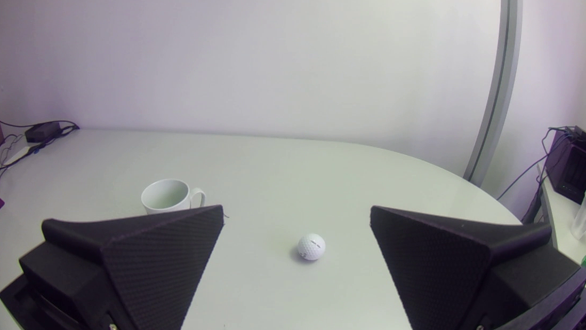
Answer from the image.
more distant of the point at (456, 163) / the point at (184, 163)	The point at (456, 163)
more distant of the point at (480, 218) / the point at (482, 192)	The point at (482, 192)
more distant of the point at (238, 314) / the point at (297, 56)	The point at (297, 56)
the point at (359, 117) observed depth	0.75 m
